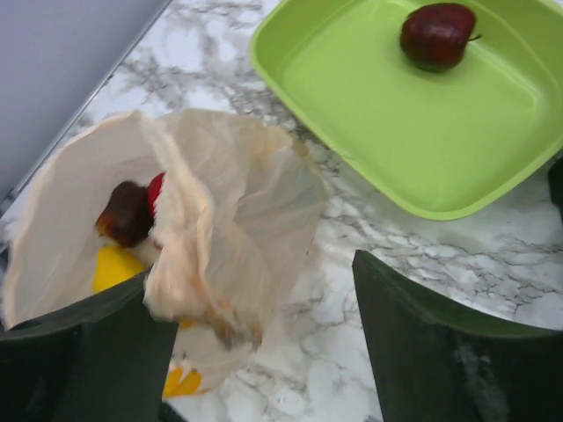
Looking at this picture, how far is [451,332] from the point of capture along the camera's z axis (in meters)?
0.062

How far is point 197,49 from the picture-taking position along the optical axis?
562mm

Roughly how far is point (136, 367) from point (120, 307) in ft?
0.059

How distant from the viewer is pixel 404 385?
0.078m

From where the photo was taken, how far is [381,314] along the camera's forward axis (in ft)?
0.320

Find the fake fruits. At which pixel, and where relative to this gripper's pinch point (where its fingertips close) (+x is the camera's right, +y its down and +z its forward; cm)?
(126, 213), offset (-18.9, -1.9, 27.7)

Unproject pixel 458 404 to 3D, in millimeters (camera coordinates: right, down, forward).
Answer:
(31, 34, 60)

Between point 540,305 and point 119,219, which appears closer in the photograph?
point 540,305

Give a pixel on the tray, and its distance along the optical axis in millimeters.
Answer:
(378, 133), 449 millimeters

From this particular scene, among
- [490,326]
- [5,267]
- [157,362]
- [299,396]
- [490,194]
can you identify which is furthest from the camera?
[5,267]

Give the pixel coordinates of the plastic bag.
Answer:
[237, 201]

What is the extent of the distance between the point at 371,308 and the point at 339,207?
1.097 feet

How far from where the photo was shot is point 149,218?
45.0cm

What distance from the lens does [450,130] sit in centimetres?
43.0

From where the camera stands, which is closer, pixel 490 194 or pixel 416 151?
pixel 490 194

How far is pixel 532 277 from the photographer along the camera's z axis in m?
0.371

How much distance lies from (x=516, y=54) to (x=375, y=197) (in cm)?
24.7

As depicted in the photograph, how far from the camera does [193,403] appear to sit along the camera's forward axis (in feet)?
1.342

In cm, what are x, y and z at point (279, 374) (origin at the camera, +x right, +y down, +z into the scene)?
(-0.5, 18.8, 39.8)
